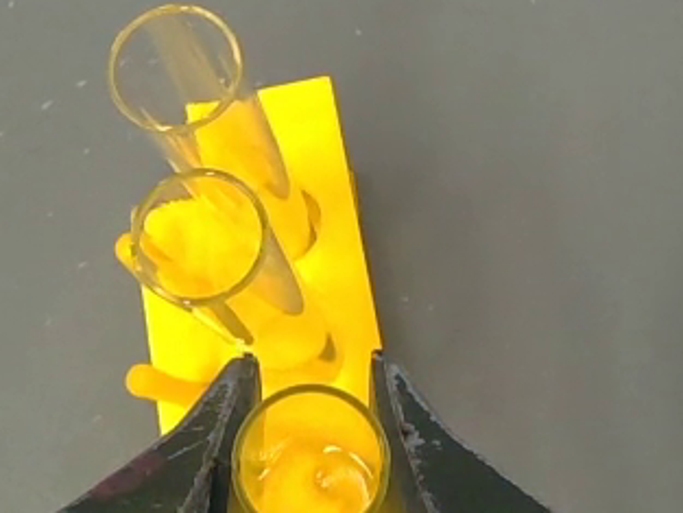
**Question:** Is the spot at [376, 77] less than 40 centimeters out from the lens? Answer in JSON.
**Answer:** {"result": true}

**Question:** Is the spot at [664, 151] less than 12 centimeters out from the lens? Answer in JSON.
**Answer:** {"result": false}

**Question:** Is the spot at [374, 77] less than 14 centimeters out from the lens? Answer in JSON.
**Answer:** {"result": false}

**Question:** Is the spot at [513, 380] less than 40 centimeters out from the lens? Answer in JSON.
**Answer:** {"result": true}

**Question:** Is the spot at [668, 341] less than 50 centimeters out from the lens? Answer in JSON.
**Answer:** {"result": true}

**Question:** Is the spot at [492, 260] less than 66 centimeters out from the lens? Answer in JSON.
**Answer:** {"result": true}

